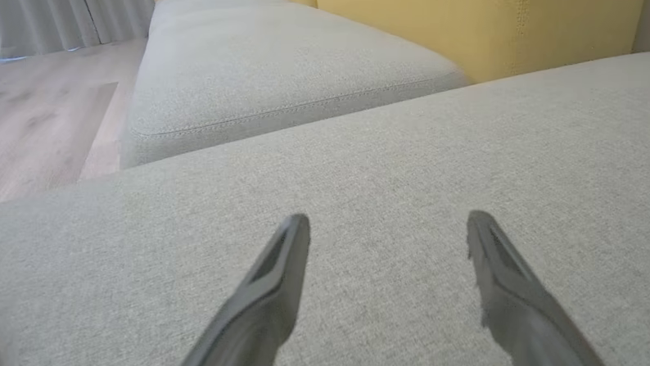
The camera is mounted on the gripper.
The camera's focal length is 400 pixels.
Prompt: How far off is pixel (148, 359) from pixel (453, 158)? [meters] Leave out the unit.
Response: 0.218

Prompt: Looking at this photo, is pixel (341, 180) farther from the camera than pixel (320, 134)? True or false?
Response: False.

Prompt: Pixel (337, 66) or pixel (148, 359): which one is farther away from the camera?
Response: pixel (337, 66)

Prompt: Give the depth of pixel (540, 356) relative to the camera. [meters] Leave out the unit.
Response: 0.064

